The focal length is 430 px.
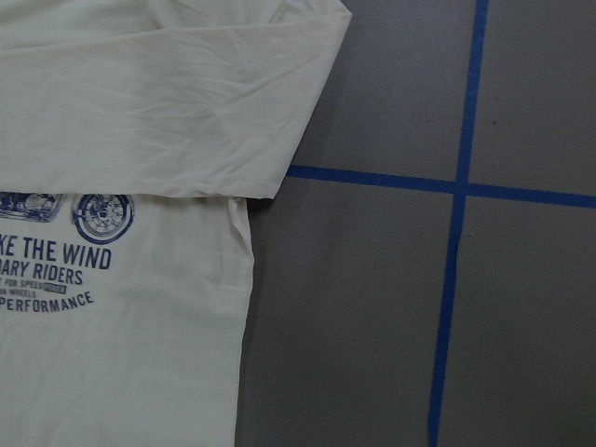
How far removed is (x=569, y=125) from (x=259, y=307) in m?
0.294

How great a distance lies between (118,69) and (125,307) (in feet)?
0.648

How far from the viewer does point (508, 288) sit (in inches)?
13.76

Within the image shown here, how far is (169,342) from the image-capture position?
352mm

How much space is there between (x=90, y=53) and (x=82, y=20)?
0.096 feet

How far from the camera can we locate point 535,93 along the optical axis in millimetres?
352

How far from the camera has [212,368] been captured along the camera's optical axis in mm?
351

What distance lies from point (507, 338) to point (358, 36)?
0.904 feet

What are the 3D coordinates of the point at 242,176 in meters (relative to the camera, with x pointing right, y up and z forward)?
(-0.045, 0.037, 0.345)

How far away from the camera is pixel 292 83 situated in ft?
1.154

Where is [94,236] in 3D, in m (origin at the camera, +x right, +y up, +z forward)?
(-0.169, -0.012, 0.355)

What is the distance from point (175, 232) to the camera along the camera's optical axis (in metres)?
0.354

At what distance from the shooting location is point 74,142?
13.98 inches

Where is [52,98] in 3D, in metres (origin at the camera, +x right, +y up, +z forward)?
(-0.205, 0.103, 0.358)

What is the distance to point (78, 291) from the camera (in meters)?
0.355

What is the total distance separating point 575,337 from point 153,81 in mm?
404

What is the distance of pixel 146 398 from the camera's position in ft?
1.151

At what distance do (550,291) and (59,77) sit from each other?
0.442m
